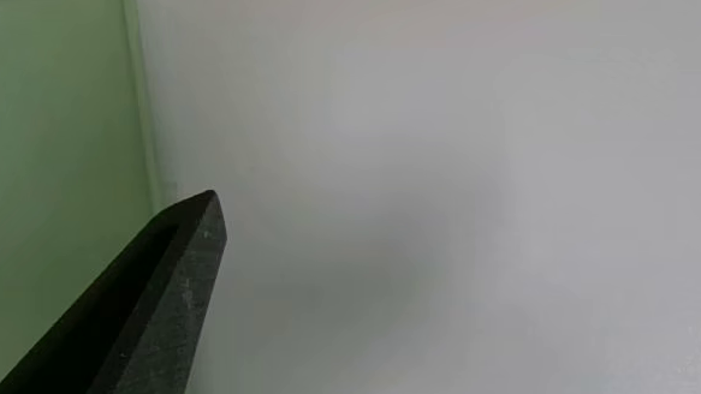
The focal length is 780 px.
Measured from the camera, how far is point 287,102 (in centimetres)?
32.1

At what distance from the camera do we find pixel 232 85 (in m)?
0.33

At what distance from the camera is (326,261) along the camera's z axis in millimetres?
305

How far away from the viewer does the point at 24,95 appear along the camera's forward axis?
0.33m

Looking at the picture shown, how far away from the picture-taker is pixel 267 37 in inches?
12.91

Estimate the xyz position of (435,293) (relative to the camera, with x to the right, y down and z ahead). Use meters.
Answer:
(0.033, 0.037, 0.298)

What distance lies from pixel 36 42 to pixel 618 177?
0.781 feet

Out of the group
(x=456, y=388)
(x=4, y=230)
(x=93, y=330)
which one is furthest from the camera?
(x=4, y=230)

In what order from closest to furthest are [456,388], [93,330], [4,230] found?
[93,330]
[456,388]
[4,230]

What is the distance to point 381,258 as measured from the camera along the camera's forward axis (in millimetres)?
303

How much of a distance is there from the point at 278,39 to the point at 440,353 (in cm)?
14.3

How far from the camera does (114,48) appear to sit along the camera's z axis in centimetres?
33.1

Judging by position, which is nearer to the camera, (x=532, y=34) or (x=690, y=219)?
(x=690, y=219)

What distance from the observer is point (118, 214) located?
315mm

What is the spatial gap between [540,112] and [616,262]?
0.07 m

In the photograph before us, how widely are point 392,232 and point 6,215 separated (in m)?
0.15

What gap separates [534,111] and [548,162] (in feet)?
0.07

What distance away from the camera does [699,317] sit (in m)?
0.28

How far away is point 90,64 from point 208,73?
0.05 m

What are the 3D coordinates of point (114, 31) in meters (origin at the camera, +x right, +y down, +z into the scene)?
(-0.093, -0.065, 0.332)

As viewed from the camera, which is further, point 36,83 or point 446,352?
point 36,83

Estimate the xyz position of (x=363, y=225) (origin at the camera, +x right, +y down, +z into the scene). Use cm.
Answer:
(0.6, 1.1, 30.7)

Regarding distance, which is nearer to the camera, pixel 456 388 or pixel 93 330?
pixel 93 330
